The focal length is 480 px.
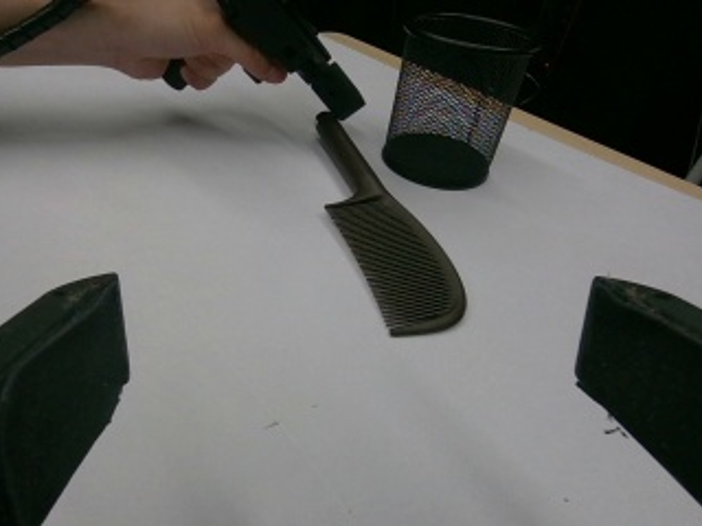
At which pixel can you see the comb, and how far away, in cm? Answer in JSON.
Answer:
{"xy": [395, 264], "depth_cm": 26.2}

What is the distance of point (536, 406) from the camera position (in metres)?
0.210

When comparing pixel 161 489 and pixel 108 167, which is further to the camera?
pixel 108 167

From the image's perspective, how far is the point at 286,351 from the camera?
0.212 m

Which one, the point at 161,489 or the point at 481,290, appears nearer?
the point at 161,489

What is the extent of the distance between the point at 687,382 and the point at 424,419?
0.436 feet

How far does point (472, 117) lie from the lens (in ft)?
1.041

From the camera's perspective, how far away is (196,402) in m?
0.185

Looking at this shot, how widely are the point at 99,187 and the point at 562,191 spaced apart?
32.8 centimetres

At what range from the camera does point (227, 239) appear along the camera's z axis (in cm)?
26.8

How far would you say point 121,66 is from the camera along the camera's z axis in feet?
1.069

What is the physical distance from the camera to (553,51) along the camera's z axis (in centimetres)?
167.4

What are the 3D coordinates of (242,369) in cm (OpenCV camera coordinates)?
(-4.7, 4.5, 20.1)

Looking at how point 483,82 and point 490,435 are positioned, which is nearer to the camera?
point 490,435

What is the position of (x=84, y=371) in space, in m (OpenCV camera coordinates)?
(-0.040, 0.016, 0.069)

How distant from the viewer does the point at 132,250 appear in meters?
0.248

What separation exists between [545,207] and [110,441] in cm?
30.8

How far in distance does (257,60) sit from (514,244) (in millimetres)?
210
